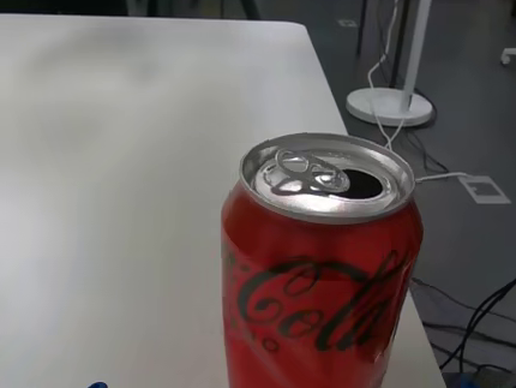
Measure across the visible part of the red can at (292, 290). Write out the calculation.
Physical size ≈ 6.1 cm
Opposite edges: (222, 271), (398, 320)
Apparent size = sqrt((398 - 222)^2 + (320 - 271)^2) = 183 px
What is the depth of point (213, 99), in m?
0.55
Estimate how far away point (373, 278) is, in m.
0.14
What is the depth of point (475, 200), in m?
1.88
